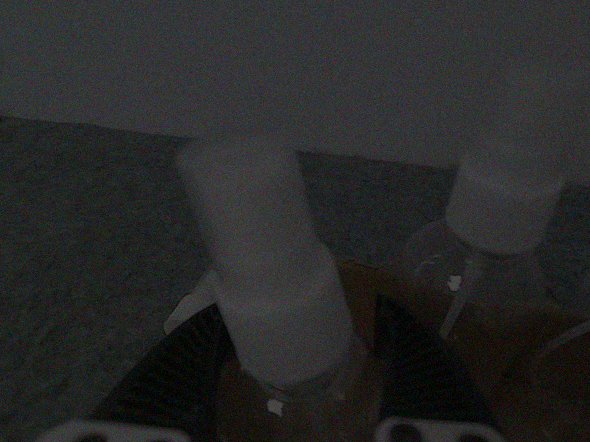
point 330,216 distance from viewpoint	26.2 cm.
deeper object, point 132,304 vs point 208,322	Point 132,304.
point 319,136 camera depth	30.3 cm.
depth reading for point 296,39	26.4 cm.
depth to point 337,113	29.0 cm.
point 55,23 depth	29.2 cm.
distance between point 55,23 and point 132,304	21.3 cm.
